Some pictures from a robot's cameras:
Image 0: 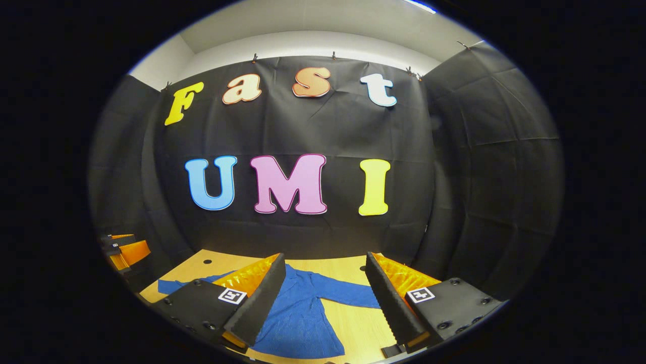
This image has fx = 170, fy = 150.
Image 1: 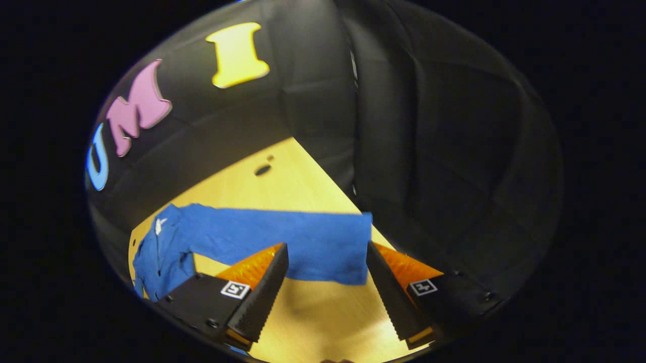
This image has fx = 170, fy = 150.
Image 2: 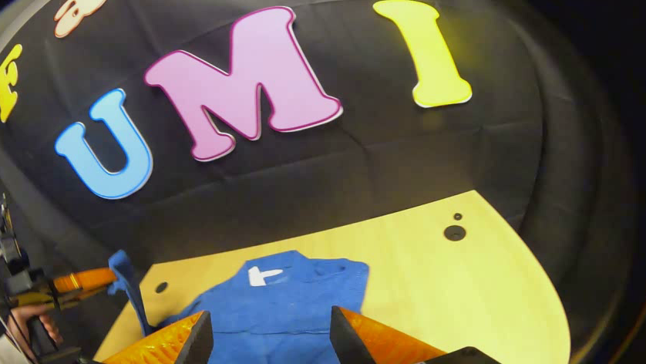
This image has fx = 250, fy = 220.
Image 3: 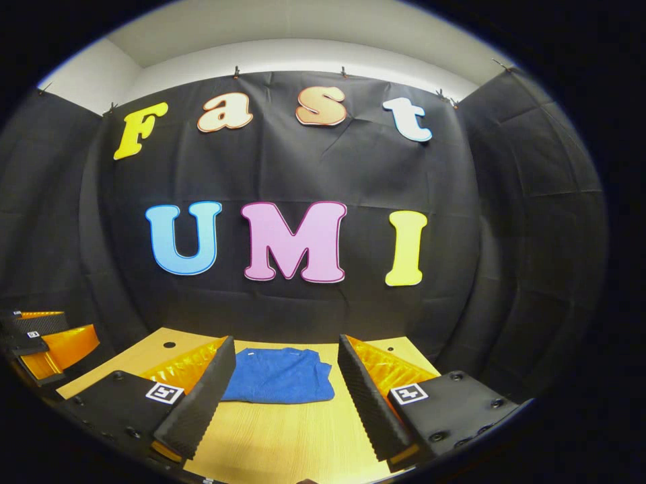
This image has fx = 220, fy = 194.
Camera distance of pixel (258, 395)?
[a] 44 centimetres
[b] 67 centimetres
a
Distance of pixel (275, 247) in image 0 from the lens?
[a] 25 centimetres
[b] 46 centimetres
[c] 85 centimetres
c
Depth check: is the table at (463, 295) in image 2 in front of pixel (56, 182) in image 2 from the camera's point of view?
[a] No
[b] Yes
b
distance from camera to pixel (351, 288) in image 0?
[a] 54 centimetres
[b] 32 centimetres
a
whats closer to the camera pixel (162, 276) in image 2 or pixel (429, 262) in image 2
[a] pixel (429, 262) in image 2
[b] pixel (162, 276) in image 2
a
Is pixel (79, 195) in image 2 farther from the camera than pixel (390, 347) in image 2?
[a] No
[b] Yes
b
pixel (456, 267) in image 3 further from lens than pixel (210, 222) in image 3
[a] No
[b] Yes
b
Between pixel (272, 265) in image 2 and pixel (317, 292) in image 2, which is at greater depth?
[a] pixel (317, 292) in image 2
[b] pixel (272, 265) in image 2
b
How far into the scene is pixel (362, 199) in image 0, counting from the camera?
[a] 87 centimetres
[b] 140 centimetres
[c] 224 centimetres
a
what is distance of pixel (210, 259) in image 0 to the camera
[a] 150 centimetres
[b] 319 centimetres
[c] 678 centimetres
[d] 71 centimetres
d
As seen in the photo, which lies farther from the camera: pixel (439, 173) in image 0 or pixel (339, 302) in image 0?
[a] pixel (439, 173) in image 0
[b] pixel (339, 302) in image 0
a
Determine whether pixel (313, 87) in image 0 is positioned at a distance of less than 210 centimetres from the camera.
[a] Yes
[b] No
a
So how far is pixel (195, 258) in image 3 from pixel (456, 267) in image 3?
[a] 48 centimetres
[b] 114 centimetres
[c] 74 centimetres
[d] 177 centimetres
b
